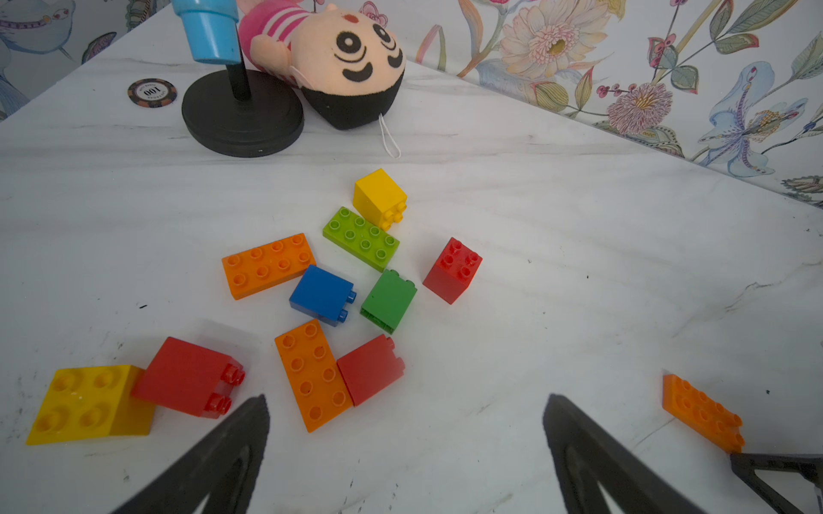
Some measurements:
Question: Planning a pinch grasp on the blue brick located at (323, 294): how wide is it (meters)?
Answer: Approximately 0.04 m.

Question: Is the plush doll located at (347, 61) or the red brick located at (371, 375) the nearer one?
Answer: The red brick.

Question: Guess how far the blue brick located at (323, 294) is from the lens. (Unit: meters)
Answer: Approximately 0.22 m.

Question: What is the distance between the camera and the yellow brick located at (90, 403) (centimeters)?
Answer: Approximately 14 cm.

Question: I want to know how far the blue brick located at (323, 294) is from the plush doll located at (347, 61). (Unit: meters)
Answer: Approximately 0.19 m.

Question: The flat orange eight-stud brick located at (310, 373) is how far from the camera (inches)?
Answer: Approximately 8 in.

